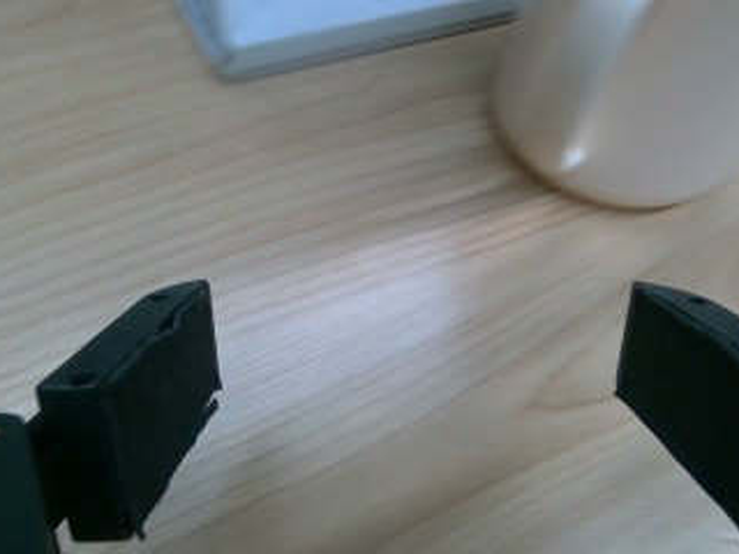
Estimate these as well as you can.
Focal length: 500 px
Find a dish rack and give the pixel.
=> I can't answer that: there isn't a dish rack in the photo.
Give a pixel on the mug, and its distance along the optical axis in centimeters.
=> column 661, row 93, 12.7 centimeters
